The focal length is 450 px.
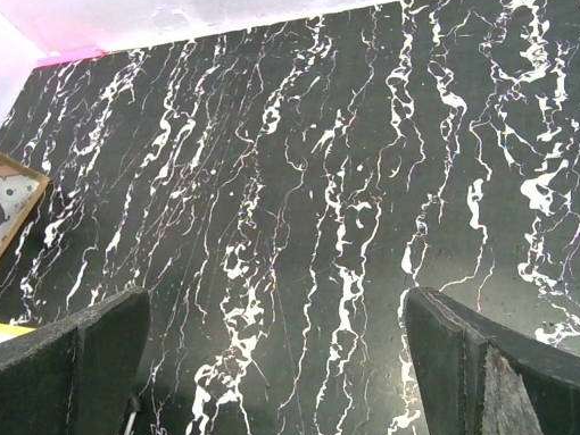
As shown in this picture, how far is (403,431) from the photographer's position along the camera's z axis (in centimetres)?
34.3

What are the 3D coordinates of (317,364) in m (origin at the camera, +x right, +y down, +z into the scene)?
(0.025, 0.132, 0.396)

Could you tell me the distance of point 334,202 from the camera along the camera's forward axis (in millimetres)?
473

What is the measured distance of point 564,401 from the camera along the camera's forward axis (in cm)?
6.2

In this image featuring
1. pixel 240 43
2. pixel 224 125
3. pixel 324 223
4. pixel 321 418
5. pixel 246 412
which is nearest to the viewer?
pixel 321 418

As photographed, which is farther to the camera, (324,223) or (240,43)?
(240,43)

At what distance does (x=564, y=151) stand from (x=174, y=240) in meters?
0.418

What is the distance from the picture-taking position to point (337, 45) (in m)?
0.588

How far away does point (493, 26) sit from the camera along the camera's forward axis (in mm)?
504

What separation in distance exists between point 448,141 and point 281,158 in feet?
0.615

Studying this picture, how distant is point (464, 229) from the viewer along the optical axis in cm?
40.4

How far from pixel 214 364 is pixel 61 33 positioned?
710 millimetres

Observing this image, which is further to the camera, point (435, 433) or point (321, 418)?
point (321, 418)

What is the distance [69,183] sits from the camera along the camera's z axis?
0.668 metres

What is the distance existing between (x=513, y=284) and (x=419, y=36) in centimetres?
32.5

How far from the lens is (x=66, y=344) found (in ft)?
0.309

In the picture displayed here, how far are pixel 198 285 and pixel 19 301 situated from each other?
0.277 meters

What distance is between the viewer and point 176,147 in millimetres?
613

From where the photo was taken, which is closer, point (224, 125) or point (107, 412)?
point (107, 412)

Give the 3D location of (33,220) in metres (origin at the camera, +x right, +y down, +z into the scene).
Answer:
(-0.374, 0.005, 0.659)

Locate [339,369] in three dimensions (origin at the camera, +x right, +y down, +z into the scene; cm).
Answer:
(4.4, 13.4, 38.6)

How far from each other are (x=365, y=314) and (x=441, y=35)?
0.343 meters

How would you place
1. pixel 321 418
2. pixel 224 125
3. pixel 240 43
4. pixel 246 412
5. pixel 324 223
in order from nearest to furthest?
pixel 321 418, pixel 246 412, pixel 324 223, pixel 224 125, pixel 240 43
